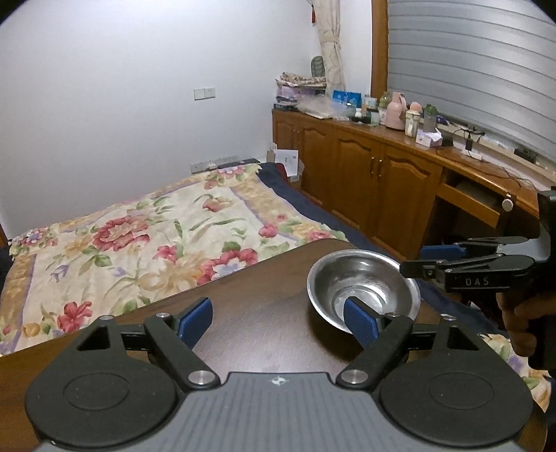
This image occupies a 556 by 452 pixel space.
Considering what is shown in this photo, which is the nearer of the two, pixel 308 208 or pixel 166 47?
pixel 308 208

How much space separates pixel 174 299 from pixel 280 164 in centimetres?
122.6

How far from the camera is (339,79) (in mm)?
1669

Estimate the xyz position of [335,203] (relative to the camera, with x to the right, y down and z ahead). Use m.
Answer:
(0.365, -0.271, 1.729)

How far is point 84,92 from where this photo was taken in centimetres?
114.5

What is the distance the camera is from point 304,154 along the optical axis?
1.852 metres

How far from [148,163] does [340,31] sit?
71.66 inches

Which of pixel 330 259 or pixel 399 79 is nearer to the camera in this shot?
pixel 330 259

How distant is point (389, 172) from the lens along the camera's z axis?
1239 millimetres

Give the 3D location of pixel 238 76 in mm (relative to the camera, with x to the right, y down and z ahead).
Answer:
(-335, -1298, 1702)

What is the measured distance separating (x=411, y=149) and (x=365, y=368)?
1.274 m

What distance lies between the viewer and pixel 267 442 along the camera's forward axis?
1.60 inches

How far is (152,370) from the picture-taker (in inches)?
2.30

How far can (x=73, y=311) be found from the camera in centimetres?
57.0

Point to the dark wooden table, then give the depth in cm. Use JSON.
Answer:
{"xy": [261, 313], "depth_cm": 29.5}

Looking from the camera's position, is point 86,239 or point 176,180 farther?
point 176,180

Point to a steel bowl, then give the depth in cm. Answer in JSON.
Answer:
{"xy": [361, 274], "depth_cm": 33.0}

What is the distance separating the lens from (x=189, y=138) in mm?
1785

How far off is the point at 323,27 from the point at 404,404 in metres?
2.231
